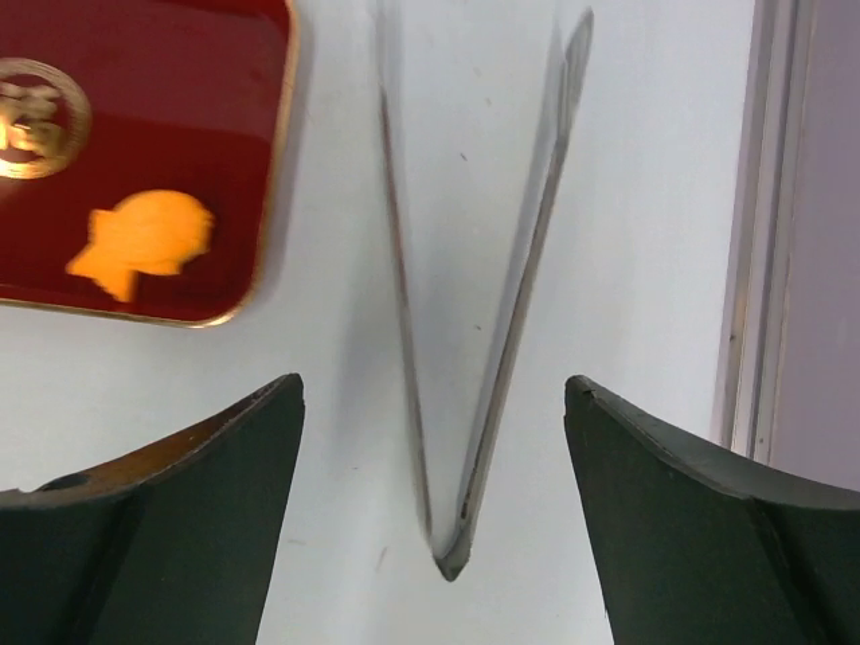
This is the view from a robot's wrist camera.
The lateral shift required before the jaws line up with the gold emblem near (46, 114) is 0.18m to the left.
The fingertips would come level with the gold emblem near (46, 114) after a forward move of 0.14m.
Relative to the jaws, the side-to-side position of the red tray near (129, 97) is 0.14m to the left.
